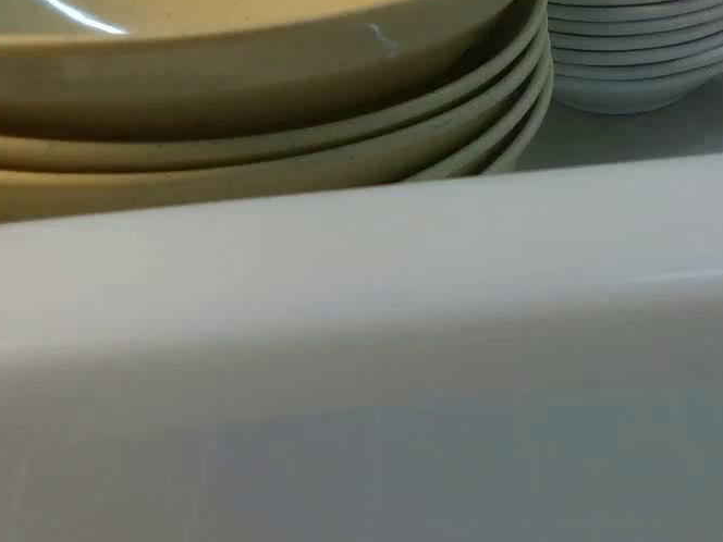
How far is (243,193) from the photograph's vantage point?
0.702 feet

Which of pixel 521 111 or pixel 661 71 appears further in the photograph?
pixel 661 71

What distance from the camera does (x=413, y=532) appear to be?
0.186 meters

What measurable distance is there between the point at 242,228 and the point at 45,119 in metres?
0.080

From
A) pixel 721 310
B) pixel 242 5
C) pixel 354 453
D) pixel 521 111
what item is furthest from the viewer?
pixel 242 5

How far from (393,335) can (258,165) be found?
3.59 inches

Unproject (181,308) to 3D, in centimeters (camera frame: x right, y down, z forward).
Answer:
(-2.3, 0.5, 13.1)

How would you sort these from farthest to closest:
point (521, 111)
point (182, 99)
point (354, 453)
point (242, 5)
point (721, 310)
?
point (242, 5) > point (521, 111) > point (182, 99) > point (354, 453) > point (721, 310)

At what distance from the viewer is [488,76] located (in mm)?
236

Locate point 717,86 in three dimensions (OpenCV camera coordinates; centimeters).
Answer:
(15.8, -8.2, 42.7)

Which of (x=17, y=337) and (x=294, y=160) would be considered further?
(x=294, y=160)

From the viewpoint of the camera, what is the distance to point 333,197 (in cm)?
14.3

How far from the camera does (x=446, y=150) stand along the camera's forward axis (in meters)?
0.237

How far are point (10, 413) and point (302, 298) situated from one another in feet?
0.135

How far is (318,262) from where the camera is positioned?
0.133 metres

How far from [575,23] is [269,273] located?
275 millimetres

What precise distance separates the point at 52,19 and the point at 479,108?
170mm

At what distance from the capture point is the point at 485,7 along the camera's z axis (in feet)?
0.729

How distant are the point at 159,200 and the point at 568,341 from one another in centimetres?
11.3

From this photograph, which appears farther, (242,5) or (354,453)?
(242,5)

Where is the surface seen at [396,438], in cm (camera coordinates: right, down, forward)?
(0.5, 2.6, 15.1)

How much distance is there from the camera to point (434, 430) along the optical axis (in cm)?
15.0

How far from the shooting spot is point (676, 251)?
0.126m
